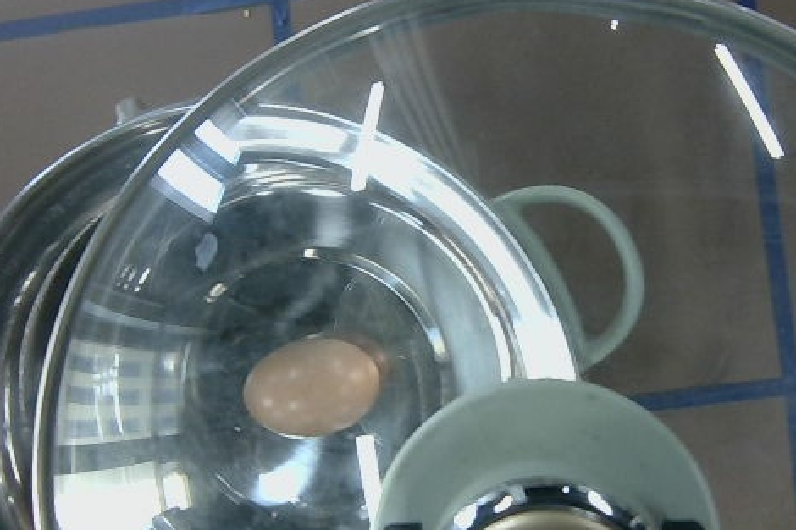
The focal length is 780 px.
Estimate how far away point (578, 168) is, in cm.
41.0
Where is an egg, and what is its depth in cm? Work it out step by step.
Position in the image: (314, 386)
Edge pixels: (313, 337), (313, 436)
Apparent size = 436 - 337 = 99 px
Real size ≈ 3.5 cm
Distance = focal length · real size / apparent size = 780 · 3.5 / 99 = 27.6 cm
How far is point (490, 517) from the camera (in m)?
0.137
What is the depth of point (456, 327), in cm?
28.4
